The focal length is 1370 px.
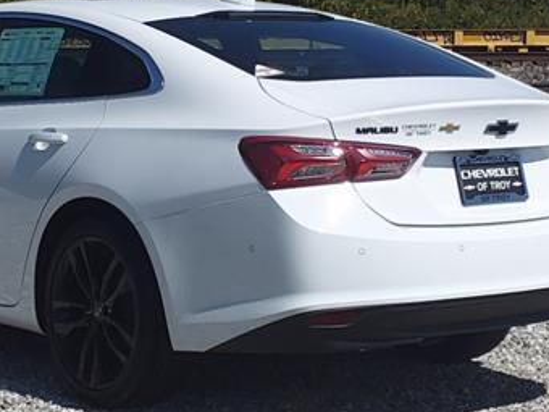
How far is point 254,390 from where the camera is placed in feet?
18.2

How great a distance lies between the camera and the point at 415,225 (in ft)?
15.4

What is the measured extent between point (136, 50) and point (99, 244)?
0.78 metres

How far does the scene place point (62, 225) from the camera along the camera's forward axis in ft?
17.4

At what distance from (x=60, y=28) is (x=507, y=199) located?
201 centimetres

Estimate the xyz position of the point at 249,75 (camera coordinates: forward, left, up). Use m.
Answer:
(4.98, 0.09, 0.48)

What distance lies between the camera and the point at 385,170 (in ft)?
15.3

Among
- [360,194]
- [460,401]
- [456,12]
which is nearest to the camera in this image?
[360,194]

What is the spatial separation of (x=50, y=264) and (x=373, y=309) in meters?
1.39

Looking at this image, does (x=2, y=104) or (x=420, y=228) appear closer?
(x=420, y=228)

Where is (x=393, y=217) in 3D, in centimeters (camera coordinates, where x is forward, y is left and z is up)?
(465, -40, -4)

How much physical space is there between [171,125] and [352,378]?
58.8 inches

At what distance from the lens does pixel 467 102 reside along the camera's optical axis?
4.84m

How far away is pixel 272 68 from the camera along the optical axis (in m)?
5.08

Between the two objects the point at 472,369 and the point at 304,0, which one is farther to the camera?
the point at 304,0

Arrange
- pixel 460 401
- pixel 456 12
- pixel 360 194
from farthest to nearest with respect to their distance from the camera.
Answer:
pixel 456 12, pixel 460 401, pixel 360 194

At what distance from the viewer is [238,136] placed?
4685mm

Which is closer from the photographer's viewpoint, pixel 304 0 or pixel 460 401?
pixel 460 401

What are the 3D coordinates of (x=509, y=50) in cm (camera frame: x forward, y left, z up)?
(3124, -530, 351)

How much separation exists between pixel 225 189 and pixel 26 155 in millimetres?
1126

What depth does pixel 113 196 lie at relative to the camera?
16.4 ft

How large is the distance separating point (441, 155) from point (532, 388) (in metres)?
1.43

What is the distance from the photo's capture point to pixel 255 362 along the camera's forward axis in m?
6.03
